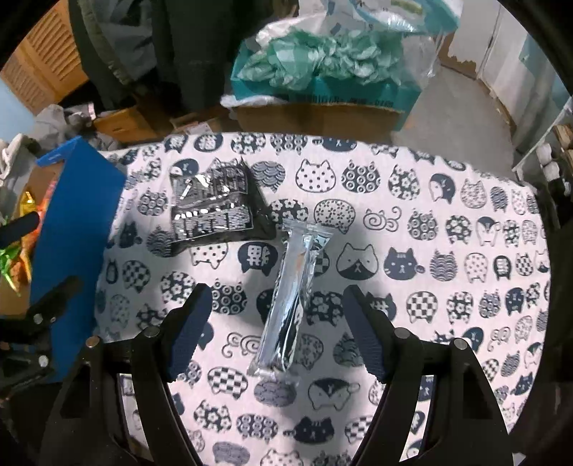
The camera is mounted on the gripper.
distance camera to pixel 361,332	0.09 m
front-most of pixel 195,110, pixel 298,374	pixel 298,374
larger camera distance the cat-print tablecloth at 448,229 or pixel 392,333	the cat-print tablecloth at 448,229
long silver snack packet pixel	294,293
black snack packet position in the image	215,208
